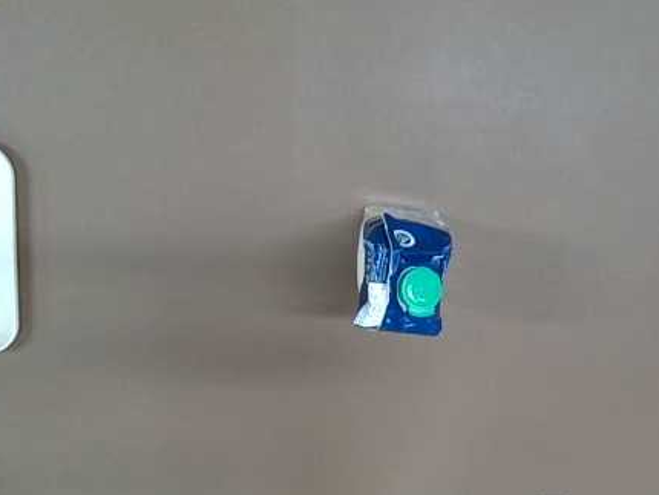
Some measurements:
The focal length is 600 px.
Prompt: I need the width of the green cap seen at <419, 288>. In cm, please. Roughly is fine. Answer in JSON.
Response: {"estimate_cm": 3}

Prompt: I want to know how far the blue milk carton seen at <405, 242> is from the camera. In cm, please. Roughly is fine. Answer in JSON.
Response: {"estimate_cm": 44}

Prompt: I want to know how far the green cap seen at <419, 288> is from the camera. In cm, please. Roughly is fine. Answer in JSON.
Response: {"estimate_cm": 43}

